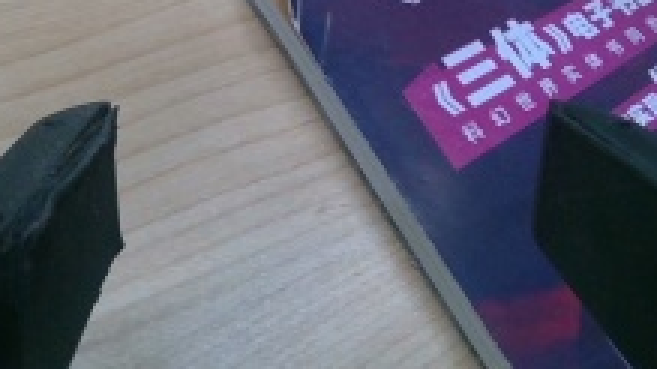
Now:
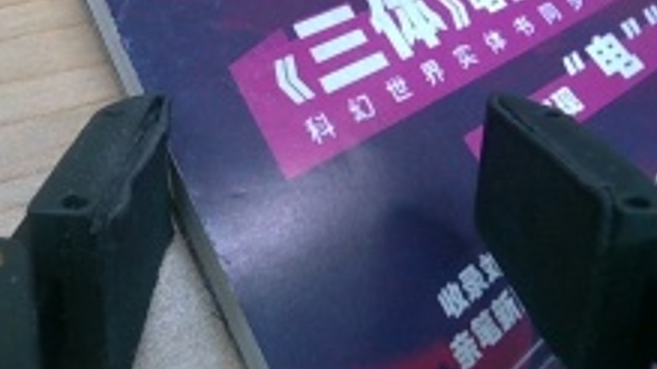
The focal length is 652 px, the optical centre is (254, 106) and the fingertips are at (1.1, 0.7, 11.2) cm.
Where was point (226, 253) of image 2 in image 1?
[423, 222]
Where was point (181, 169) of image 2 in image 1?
[383, 166]
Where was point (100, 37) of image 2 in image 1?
[301, 78]
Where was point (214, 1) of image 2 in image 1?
[383, 45]
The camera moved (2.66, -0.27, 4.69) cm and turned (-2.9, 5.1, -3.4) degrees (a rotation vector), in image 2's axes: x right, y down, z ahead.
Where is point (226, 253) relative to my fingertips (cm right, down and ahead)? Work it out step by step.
In image 1: (423, 222)
Lens distortion: small
Corrected for the turn = (423, 222) rotated by (2.9, -5.1, 3.4) degrees = (355, 194)
Parallax in x = 355 - 226 = 129 px
Pixels from centre = 355 - 254 = 101 px
Depth = (focal length * move right - pixels from centre * move ahead) / parallax = (652 * 2.66 - 101 * 4.69) / 129 = (1734.32 - 473.69) / 129 = 1260.63 / 129 = 9.8 cm
Right of the camera = (x - centre x) * depth / focal length = (226 - 254) * 9.8 / 652 = -0.4 cm
Down from the camera = (y - centre y) * depth / focal length = (253 - 106) * 9.8 / 652 = 2.2 cm
From the fingertips = (right, down, depth) - fingertips = (-0.4, 2.2, 9.8) - (1.1, 0.7, 11.2) = (-1.5, 1.5, -1.4) cm
Between the fingers? yes
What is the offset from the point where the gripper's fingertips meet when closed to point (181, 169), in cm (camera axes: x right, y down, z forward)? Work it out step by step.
In image 1: (383, 166)
Lens distortion: small
Corrected for the turn = (383, 166) rotated by (2.9, -5.1, 3.4) degrees = (321, 138)
Parallax in x = 321 - 181 = 140 px
Pixels from centre = 321 - 254 = 67 px
Depth = (focal length * move right - pixels from centre * move ahead) / parallax = (652 * 2.66 - 67 * 4.69) / 140 = (1734.32 - 314.23) / 140 = 1420.09 / 140 = 10.1 cm
Right of the camera = (x - centre x) * depth / focal length = (181 - 254) * 10.1 / 652 = -1.1 cm
Down from the camera = (y - centre y) * depth / focal length = (169 - 106) * 10.1 / 652 = 1.0 cm
From the fingertips = (right, down, depth) - fingertips = (-1.1, 1.0, 10.1) - (1.1, 0.7, 11.2) = (-2.2, 0.3, -1.1) cm
Between the fingers? maybe
